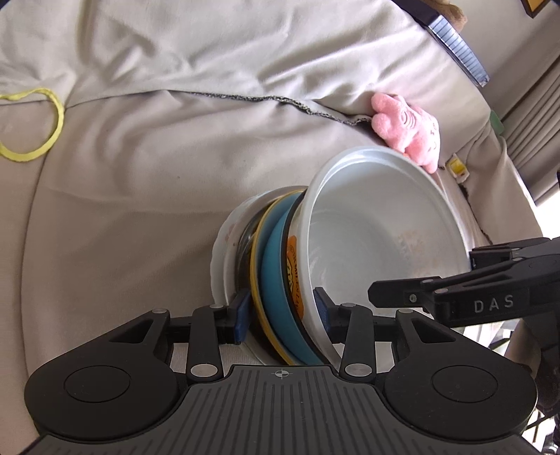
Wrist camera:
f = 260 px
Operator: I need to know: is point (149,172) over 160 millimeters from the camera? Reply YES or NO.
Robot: YES.
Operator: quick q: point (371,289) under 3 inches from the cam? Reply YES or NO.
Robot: NO.
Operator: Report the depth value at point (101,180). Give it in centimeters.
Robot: 22.9 centimeters.
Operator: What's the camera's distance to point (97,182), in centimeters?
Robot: 22.6 centimeters.
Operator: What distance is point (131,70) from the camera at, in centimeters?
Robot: 29.7 centimeters.
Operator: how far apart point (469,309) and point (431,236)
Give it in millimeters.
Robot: 88 millimeters.
